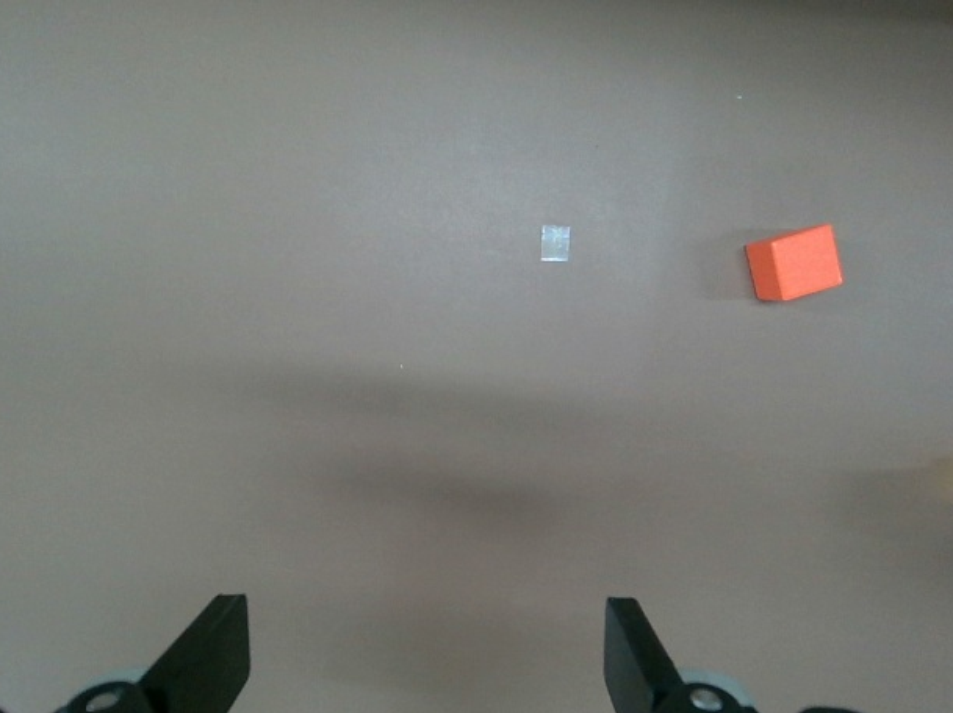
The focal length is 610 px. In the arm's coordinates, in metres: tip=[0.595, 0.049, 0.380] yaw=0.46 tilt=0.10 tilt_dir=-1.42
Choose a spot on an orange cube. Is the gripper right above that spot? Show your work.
Orange cube: pixel (794, 265)
Spot straight below the gripper: (468, 373)
Offset right in the picture ≈ 0.261 m
Offset up in the picture ≈ 0.090 m
Picture right, in the arm's axes = (cos(yaw), sin(yaw)) = (cos(0.46), sin(0.46)) = (0.896, 0.444)
Picture up, in the arm's axes = (-sin(yaw), cos(yaw)) = (-0.444, 0.896)
Move = offset right · picture right + offset up · picture up = 0.261 · (0.896, 0.444) + 0.090 · (-0.444, 0.896) = (0.194, 0.197) m
Goal = tip + move = (0.595, 0.049) + (0.194, 0.197) = (0.789, 0.246) m
Length of the move = √(0.194² + 0.197²) = 0.276 m
Lined up (within 0.02 m)? 0.276 ≥ 0.02, so no
